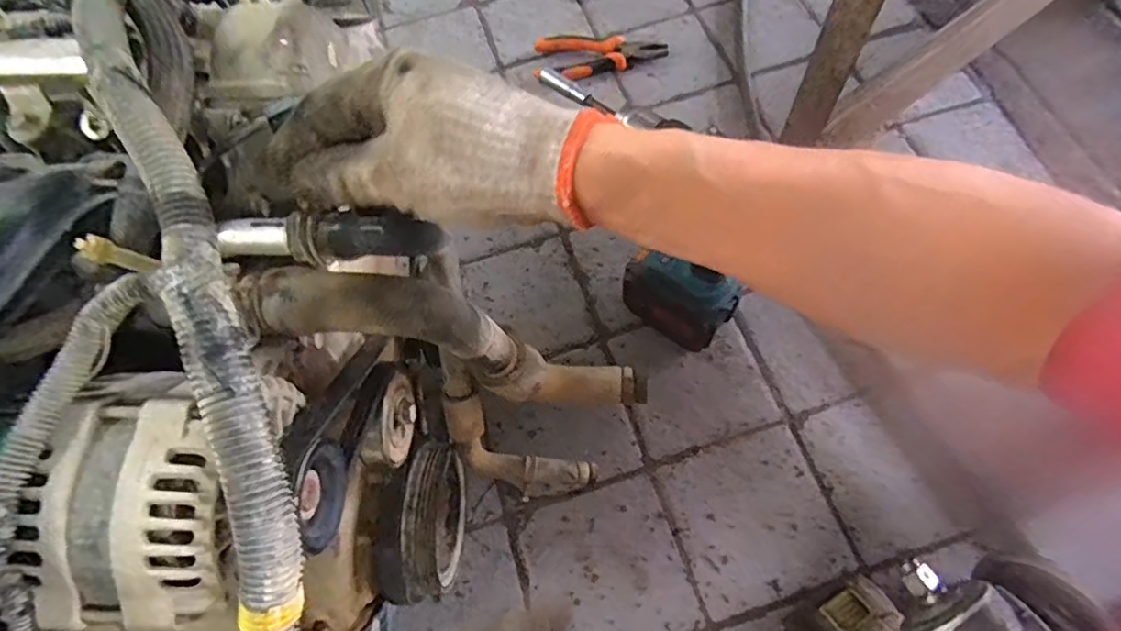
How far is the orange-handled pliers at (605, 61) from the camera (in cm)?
86.4
